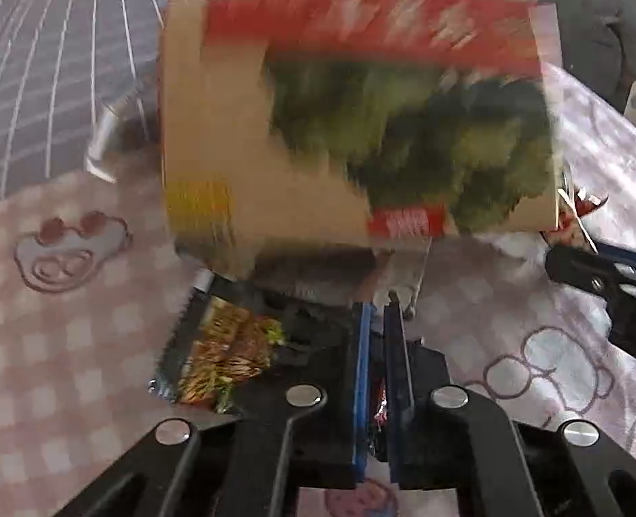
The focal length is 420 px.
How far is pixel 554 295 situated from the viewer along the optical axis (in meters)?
0.180

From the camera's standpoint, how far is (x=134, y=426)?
139 mm

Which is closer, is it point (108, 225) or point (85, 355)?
point (85, 355)

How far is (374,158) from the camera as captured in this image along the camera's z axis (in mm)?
141

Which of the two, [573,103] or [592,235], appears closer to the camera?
[592,235]

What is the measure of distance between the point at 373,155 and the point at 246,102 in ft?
0.157

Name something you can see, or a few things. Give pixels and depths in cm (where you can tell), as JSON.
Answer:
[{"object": "brown paper bag", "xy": [347, 131], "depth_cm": 13.8}, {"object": "table", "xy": [0, 403]}, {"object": "dark snack wrapper", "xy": [231, 359], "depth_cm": 15.0}]

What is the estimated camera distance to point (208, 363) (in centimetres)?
14.9

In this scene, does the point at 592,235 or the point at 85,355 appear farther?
the point at 592,235

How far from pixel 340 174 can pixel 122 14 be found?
355 mm

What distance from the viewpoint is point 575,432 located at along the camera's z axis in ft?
0.206

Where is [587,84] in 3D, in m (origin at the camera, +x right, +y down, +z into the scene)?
(0.511, -0.326, 0.634)

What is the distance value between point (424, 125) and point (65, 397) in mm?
174

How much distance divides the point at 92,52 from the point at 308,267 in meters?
0.288

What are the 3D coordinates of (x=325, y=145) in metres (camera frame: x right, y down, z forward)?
(0.002, -0.038, 0.139)

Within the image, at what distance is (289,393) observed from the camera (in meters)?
0.081

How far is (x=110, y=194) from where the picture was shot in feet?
0.665

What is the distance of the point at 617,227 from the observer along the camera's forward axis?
0.208 meters
